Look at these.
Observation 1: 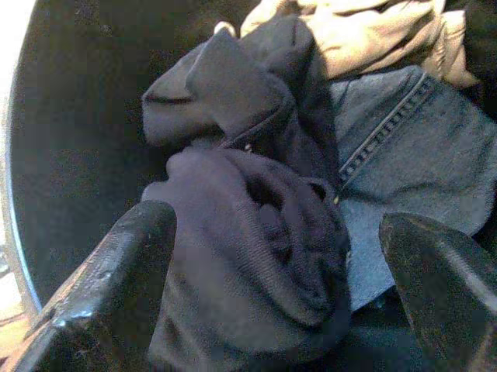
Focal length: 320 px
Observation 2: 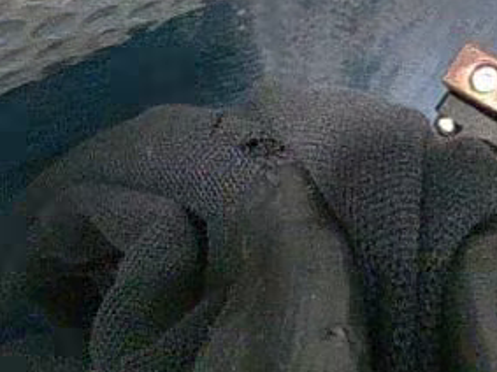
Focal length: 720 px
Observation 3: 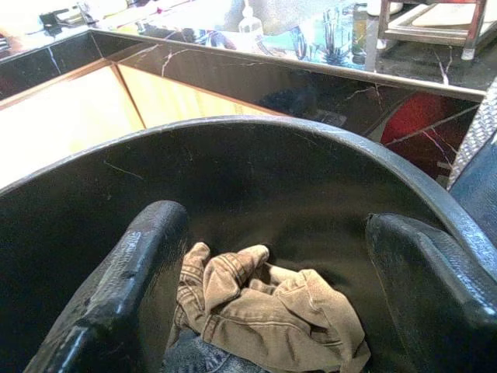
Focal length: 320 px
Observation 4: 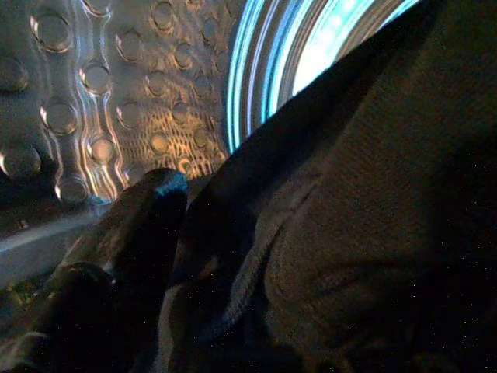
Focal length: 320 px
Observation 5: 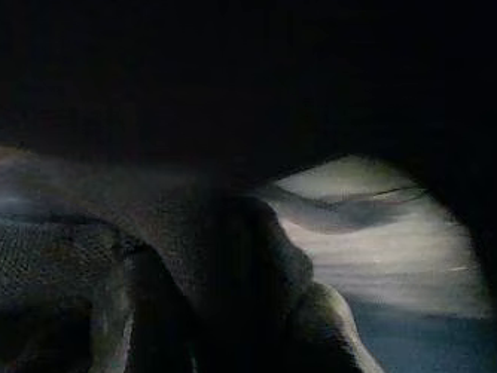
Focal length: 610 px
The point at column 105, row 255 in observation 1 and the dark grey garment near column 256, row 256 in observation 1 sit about 7.3 centimetres from each other.
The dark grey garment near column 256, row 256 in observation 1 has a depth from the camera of 13.0 centimetres.
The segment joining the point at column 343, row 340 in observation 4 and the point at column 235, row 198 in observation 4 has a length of 4.9 centimetres.
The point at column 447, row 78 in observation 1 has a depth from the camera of 23.3 centimetres.
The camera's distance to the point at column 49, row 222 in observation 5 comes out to 9.6 centimetres.
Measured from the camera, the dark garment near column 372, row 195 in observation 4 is 5.9 centimetres away.
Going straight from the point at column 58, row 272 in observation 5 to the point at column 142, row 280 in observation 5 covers 3.1 centimetres.
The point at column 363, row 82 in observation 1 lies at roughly 23.9 centimetres from the camera.
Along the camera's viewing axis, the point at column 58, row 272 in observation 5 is 10.3 centimetres out.
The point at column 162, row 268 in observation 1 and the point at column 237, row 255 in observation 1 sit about 4.9 centimetres from each other.
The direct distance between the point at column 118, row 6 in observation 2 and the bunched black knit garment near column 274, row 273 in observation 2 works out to 7.0 centimetres.
